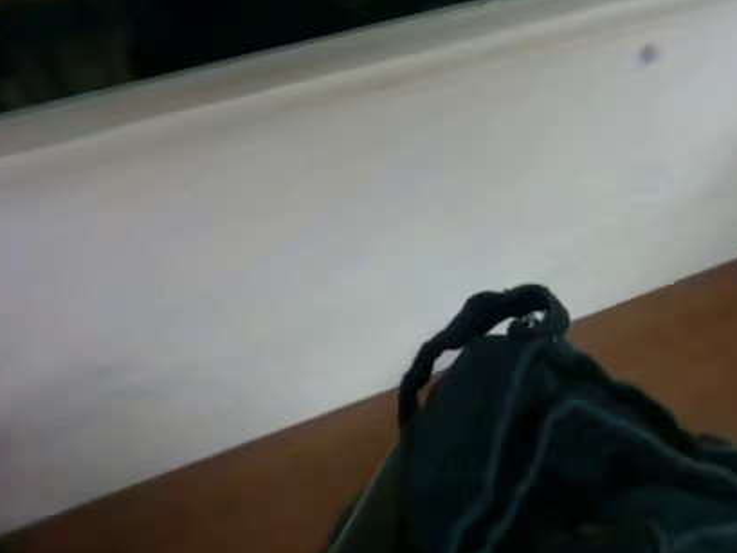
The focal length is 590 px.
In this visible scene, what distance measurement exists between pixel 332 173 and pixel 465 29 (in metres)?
0.155

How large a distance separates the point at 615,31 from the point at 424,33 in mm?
166

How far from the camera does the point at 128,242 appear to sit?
0.474 m

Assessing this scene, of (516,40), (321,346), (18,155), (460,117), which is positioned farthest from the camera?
(321,346)

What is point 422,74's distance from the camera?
0.446 meters

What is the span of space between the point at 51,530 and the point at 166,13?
1.709 ft

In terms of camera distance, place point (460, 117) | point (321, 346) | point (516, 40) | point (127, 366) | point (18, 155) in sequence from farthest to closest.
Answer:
1. point (321, 346)
2. point (127, 366)
3. point (460, 117)
4. point (516, 40)
5. point (18, 155)

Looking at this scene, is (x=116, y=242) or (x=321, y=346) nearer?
(x=116, y=242)

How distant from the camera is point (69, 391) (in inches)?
21.80

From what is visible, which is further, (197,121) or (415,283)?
(415,283)

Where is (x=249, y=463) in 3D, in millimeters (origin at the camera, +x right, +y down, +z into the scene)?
(-124, 200, 649)

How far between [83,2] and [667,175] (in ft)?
1.786

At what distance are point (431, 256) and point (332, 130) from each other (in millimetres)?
171

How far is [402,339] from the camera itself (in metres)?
0.635

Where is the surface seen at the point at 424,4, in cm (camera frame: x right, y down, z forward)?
(4.6, -21.8, 46.1)

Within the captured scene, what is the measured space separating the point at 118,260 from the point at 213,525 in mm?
291

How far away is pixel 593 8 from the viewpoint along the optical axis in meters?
0.447

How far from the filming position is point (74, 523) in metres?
0.641

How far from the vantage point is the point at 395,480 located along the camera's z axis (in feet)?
0.258

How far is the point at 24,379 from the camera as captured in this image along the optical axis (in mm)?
532

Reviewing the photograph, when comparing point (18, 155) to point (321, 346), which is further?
point (321, 346)

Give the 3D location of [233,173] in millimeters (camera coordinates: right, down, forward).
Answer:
(-100, -78, 460)

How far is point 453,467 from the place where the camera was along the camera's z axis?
80 millimetres
